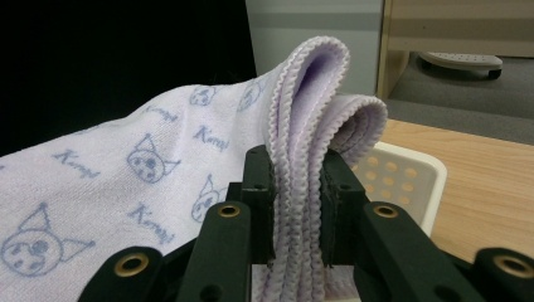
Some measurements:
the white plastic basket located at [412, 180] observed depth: 215 millimeters
